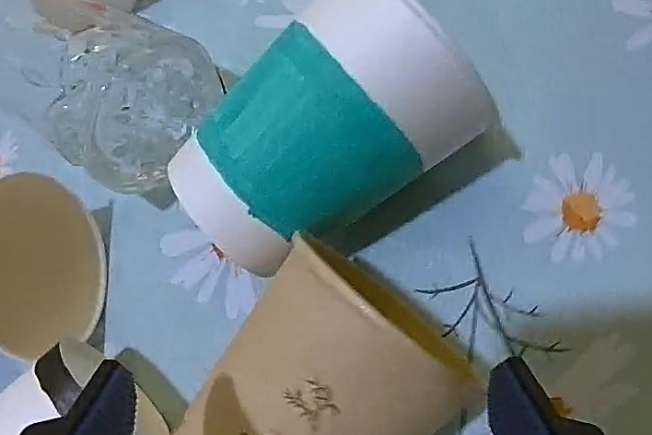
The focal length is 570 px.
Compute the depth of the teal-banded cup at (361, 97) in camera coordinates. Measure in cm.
15.3cm
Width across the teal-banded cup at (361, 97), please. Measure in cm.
5.8cm
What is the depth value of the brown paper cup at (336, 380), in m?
0.129m
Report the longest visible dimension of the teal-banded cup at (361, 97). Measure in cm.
9.1cm
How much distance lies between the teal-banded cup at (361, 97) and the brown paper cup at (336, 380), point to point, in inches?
3.0in
